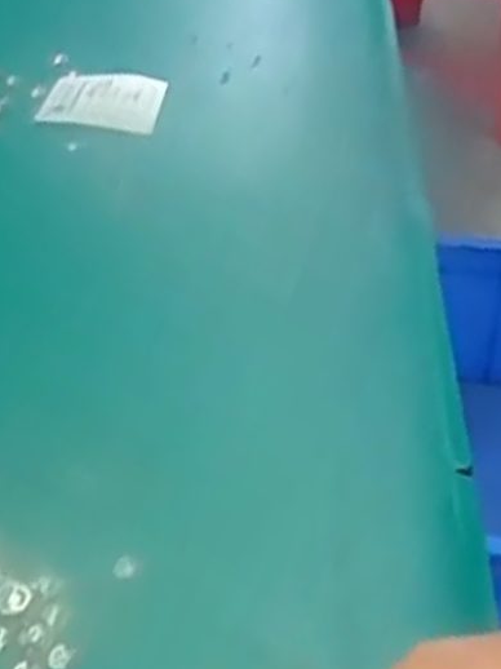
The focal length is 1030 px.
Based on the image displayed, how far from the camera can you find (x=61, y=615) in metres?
0.32

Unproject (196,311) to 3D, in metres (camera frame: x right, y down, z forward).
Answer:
(-0.023, -0.011, 0.458)

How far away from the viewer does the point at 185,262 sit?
18.01 inches

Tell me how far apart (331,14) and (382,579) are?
12.82 inches

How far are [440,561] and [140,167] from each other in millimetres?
221

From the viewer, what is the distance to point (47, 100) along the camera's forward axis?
1.577ft

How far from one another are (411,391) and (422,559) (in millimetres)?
77

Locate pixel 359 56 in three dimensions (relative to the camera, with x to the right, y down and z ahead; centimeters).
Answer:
(5.8, -14.9, 53.6)

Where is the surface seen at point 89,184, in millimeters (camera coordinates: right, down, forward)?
(-71, -67, 457)

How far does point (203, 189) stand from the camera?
0.47 metres

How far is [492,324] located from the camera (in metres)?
1.21

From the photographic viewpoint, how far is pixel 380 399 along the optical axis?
0.41 meters

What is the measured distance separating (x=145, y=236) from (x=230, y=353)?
0.06m

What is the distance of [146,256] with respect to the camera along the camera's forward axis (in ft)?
1.50

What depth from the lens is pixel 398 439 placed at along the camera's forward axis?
394 mm

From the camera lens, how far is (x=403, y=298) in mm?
423
